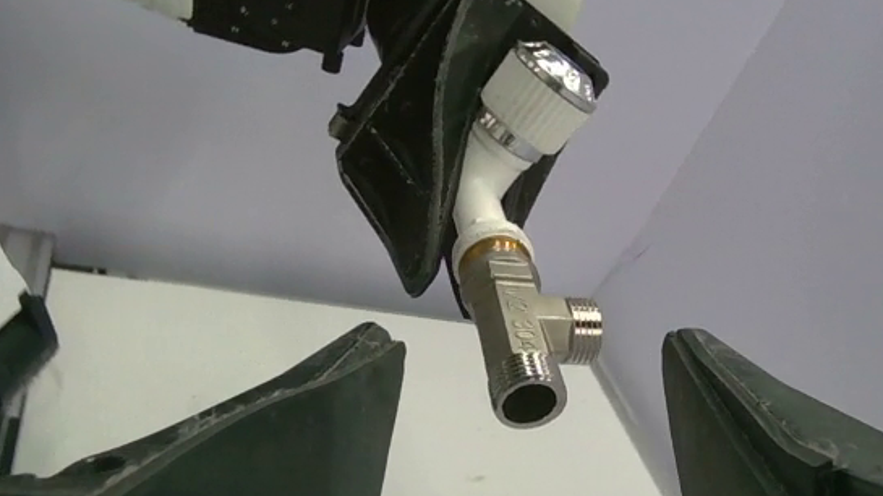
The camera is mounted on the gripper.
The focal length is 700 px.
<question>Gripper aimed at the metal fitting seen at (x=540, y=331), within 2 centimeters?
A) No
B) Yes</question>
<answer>A)</answer>
